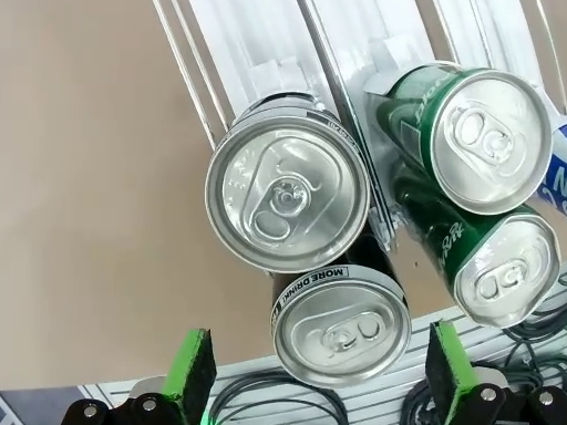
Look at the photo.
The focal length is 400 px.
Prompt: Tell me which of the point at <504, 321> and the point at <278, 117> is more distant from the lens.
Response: point at <504, 321>

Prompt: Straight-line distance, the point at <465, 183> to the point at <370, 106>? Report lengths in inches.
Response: 5

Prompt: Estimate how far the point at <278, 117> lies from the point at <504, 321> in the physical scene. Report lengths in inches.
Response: 5

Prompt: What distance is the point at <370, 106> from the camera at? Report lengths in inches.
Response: 9

